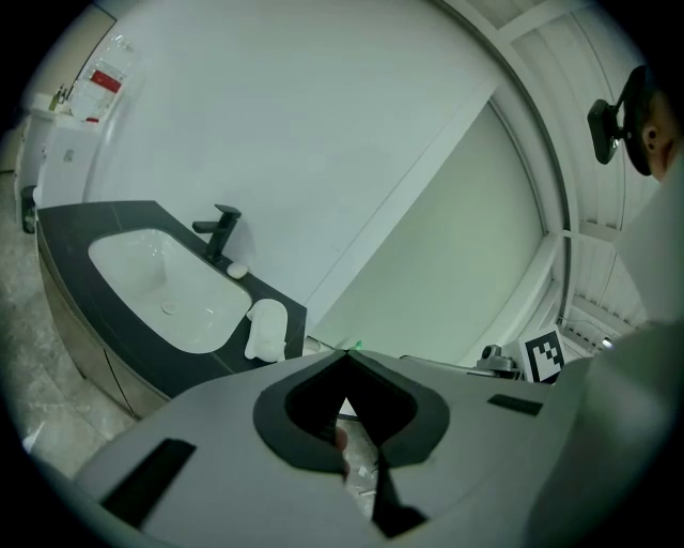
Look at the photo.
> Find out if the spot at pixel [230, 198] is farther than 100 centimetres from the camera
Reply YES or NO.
NO
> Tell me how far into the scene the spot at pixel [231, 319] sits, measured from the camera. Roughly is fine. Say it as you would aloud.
thirty-four centimetres
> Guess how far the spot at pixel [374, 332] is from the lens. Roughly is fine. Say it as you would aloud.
ninety-five centimetres
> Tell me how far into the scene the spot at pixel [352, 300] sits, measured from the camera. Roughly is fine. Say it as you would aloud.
eighty-five centimetres
